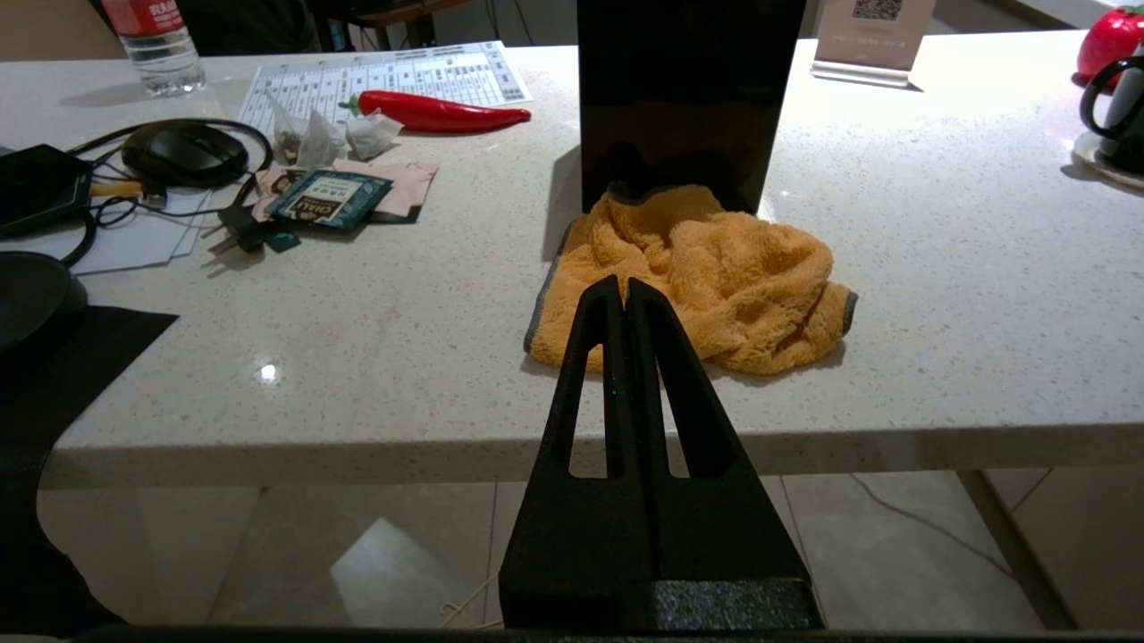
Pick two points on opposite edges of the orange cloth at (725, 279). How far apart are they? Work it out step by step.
True size ≈ 17.7 cm
Edge pixels: (553, 272), (842, 285)
Size in the image = sqrt((842 - 553)^2 + (285 - 272)^2) = 289 px
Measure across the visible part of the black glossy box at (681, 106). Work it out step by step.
True size ≈ 13.2 cm
Edge pixels: (581, 106), (781, 106)
Size in the image = 781 - 581 = 200 px
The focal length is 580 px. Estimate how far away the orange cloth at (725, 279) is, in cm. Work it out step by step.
Depth = focal length * true size / size in the image = 580 * 17.7 / 289 = 35.5 cm
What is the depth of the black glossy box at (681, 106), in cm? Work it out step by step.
Depth = focal length * true size / size in the image = 580 * 13.2 / 200 = 38.3 cm
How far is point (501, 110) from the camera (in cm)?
56.5
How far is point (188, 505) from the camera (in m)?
1.04
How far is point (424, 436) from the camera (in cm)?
30.3
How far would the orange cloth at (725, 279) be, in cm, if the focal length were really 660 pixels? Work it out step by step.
Depth = focal length * true size / size in the image = 660 * 17.7 / 289 = 40.4 cm
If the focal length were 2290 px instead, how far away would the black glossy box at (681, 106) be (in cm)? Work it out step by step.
Depth = focal length * true size / size in the image = 2290 * 13.2 / 200 = 151.1 cm
